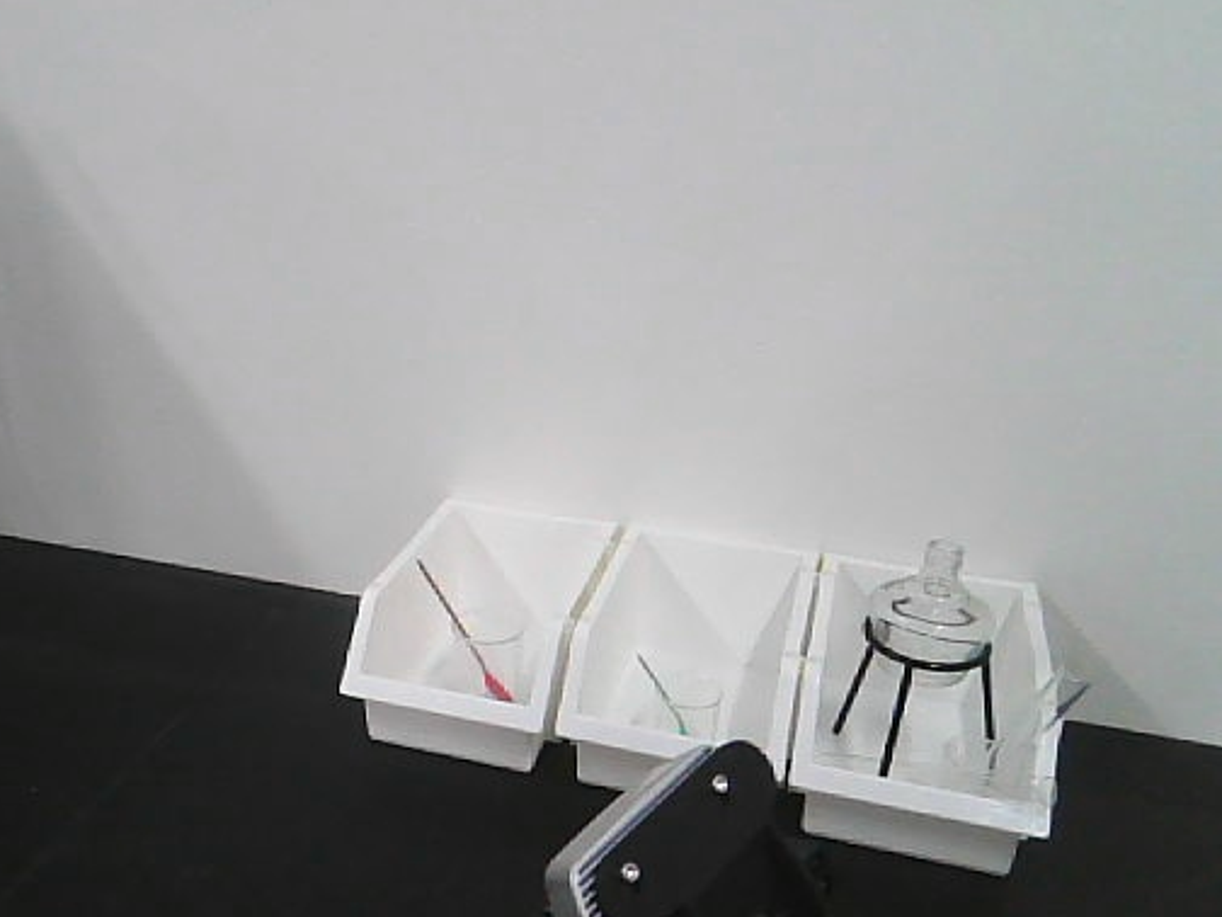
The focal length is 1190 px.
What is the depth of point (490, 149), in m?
0.917
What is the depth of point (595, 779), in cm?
85.5
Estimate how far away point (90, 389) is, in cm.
112.9
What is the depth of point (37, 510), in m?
1.218
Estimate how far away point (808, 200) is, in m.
0.858
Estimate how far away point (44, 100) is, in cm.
103.9
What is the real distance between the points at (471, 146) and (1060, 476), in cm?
50.5
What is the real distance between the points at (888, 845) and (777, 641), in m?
0.219
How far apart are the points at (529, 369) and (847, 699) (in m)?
0.370
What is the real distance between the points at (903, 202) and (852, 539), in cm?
25.8
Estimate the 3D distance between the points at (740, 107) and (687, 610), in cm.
39.3
